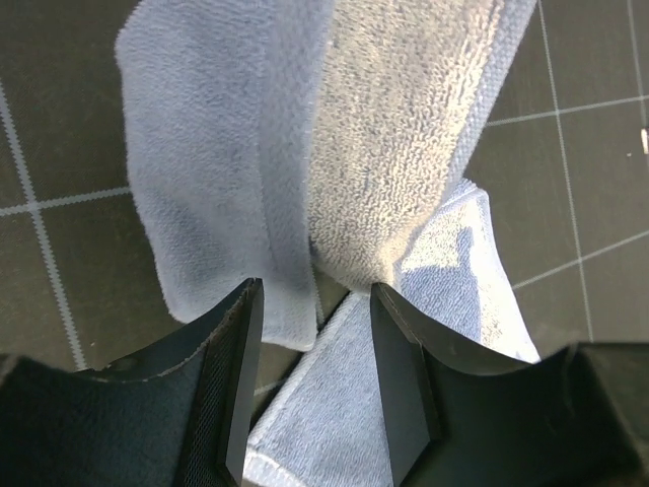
Tell me if the spot at (368,26) is nearer to the camera than 0.05 m. Yes or no?
No.

depth of the spot at (277,61)
(in metres) A rough figure will do.
0.11 m.

So how far is the spot at (368,26) from the spot at (321,332)? (in metres) A rough figure will do.
About 0.15 m apart.

Which is the far one, the spot at (272,279) or the spot at (349,78)?
I think the spot at (272,279).

